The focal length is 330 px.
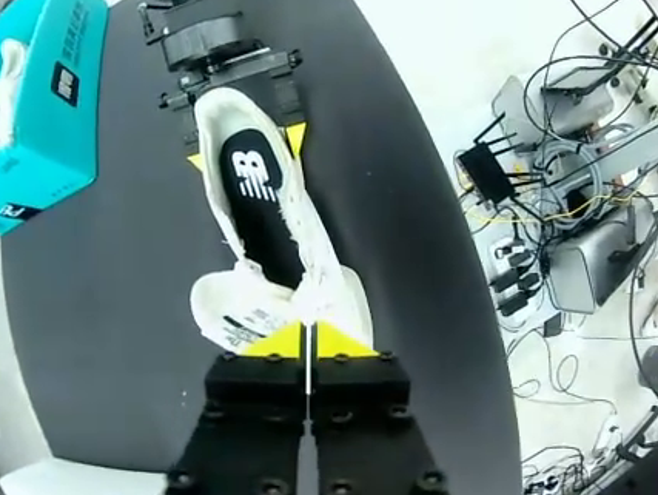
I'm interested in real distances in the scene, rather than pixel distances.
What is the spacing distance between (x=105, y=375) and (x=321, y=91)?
44.8 cm

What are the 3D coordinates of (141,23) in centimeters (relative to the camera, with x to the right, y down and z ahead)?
(-30.8, -36.1, 37.3)

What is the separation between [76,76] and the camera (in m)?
0.305

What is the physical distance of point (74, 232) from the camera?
34.4 centimetres

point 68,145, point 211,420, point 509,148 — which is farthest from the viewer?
point 509,148

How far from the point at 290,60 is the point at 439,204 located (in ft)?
0.673

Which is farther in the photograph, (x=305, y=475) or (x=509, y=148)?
(x=509, y=148)

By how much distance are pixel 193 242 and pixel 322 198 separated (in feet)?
0.488

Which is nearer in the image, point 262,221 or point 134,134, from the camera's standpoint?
point 262,221

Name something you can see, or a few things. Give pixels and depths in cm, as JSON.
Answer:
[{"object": "black insole", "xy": [259, 190], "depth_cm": 29.8}]

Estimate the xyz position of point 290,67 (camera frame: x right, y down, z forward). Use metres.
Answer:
(-0.033, -0.161, 0.259)

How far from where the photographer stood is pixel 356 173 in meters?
0.330

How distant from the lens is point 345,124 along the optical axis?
0.336 m

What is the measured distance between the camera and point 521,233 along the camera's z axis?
0.948 metres

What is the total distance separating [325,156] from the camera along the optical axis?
0.333m

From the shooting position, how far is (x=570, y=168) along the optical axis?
839 millimetres

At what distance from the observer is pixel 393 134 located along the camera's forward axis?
0.332 meters

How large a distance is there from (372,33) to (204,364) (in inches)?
17.56
